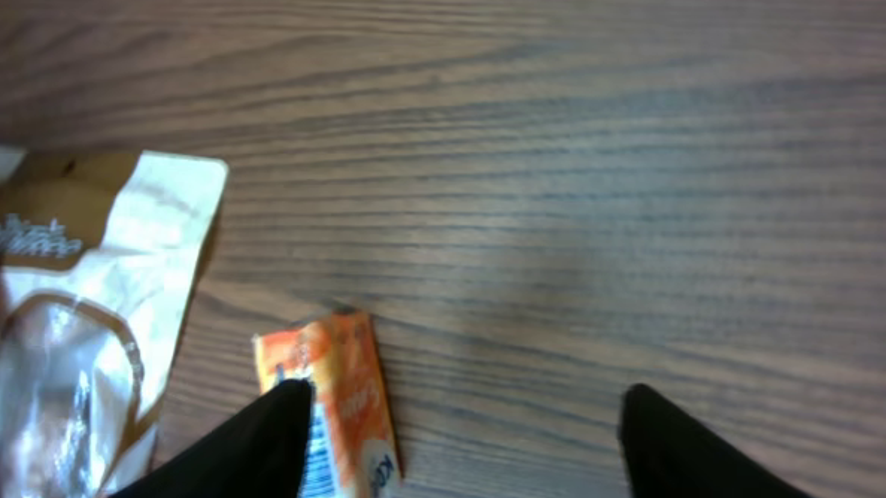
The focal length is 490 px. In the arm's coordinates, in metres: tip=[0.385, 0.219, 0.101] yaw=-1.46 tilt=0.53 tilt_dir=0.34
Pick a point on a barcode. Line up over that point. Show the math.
Barcode: at (319, 477)
Where the gripper would land: (504, 335)
Gap right in the image ≈ -0.057 m
Gap up in the image ≈ -0.042 m
Image right, in the arm's axes = (cos(yaw), sin(yaw)) = (cos(-1.46), sin(-1.46)) = (0.111, -0.994)
Image up, in the arm's axes = (-sin(yaw), cos(yaw)) = (0.994, 0.111)
Move = gap right × image right + gap up × image up = -0.057 × (0.111, -0.994) + (-0.042) × (0.994, 0.111) = (-0.048, 0.052) m
New position = tip + move = (0.385, 0.219) + (-0.048, 0.052) = (0.337, 0.271) m
Length of the move = √((-0.048)² + 0.052²) = 0.071 m
Lined up before moving (within 0.02 m)? 0.071 ≥ 0.02, so no
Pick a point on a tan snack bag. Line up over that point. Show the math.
Tan snack bag: at (105, 215)
Where the gripper would land: (504, 335)
Gap right in the image ≈ -0.178 m
Gap up in the image ≈ 0.049 m
Image right, in the arm's axes = (cos(yaw), sin(yaw)) = (cos(-1.46), sin(-1.46)) = (0.111, -0.994)
Image up, in the arm's axes = (-sin(yaw), cos(yaw)) = (0.994, 0.111)
Move = gap right × image right + gap up × image up = -0.178 × (0.111, -0.994) + 0.049 × (0.994, 0.111) = (0.029, 0.182) m
New position = tip + move = (0.385, 0.219) + (0.029, 0.182) = (0.414, 0.401) m
Length of the move = √(0.029² + 0.182²) = 0.184 m
Lined up before moving (within 0.02 m)? 0.184 ≥ 0.02, so no
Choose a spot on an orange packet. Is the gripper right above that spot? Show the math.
Orange packet: at (322, 352)
Where the gripper would land: (504, 335)
Gap right in the image ≈ -0.059 m
Gap up in the image ≈ -0.002 m
Image right, in the arm's axes = (cos(yaw), sin(yaw)) = (cos(-1.46), sin(-1.46)) = (0.111, -0.994)
Image up, in the arm's axes = (-sin(yaw), cos(yaw)) = (0.994, 0.111)
Move = gap right × image right + gap up × image up = -0.059 × (0.111, -0.994) + (-0.002) × (0.994, 0.111) = (-0.009, 0.058) m
New position = tip + move = (0.385, 0.219) + (-0.009, 0.058) = (0.376, 0.277) m
Length of the move = √((-0.009)² + 0.058²) = 0.059 m
Lined up (within 0.02 m)? 0.059 ≥ 0.02, so no
